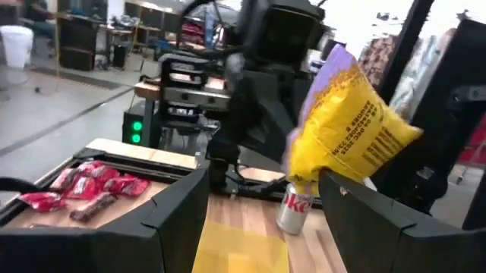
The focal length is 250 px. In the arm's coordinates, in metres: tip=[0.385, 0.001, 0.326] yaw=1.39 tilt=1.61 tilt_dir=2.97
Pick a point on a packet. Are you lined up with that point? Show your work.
Packet: at (345, 124)
Going straight down, the gripper lands: below the image
Error right in the image: about 0.026 m
Error up in the image: about -0.001 m
Image right, in the arm's axes = (cos(yaw), sin(yaw)) = (cos(1.39), sin(1.39)) = (0.180, 0.984)
Image up, in the arm's axes = (-sin(yaw), cos(yaw)) = (-0.984, 0.180)
Move = error right * image right + error up * image up = 0.026 * (0.180, 0.984) + (-0.001) * (-0.984, 0.180) = (0.006, 0.025) m
Goal = tip + move = (0.385, 0.001) + (0.006, 0.025) = (0.391, 0.026) m
Distance to move = sqrt(0.006^2 + 0.025^2) = 0.026 m
Lined up (within 0.02 m)? 0.026 >= 0.02, so no
